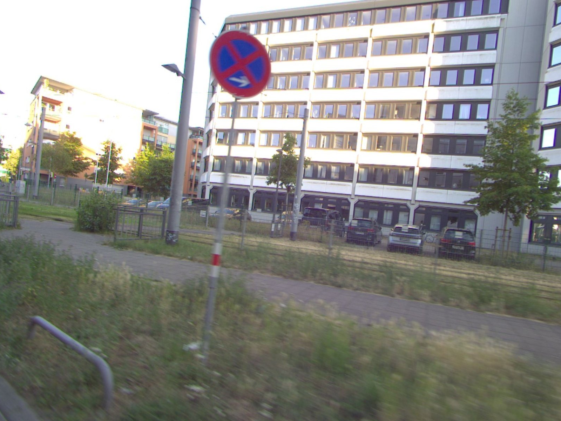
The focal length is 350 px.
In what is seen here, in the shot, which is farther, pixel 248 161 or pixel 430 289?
pixel 248 161

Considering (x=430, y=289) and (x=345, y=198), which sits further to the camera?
(x=345, y=198)

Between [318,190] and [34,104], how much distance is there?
51.5 m

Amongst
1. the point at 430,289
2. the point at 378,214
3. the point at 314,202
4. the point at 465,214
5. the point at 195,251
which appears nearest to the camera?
the point at 430,289

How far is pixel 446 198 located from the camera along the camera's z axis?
31790mm

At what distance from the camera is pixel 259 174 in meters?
40.5

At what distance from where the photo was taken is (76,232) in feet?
38.6

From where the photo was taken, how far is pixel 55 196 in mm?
29292

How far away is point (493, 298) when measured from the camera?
247 inches

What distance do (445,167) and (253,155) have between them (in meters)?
20.7

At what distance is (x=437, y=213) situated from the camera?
32.4 m

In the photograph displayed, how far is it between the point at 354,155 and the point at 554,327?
31.5 m

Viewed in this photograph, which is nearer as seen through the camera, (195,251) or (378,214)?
(195,251)

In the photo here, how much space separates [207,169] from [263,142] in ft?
31.0

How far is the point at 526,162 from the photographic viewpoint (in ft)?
52.0

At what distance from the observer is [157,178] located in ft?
153

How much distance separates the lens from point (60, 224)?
15.1m

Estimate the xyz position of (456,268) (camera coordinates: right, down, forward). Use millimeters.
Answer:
(6718, 2144, 12775)

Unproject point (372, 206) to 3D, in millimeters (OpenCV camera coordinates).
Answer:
(9495, -351, 35029)

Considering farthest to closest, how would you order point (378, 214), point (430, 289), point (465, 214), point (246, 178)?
point (246, 178), point (378, 214), point (465, 214), point (430, 289)

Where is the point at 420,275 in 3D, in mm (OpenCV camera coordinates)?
(2943, 1321, 7093)

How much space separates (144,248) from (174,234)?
0.83 m

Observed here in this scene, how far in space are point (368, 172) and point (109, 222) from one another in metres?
27.9
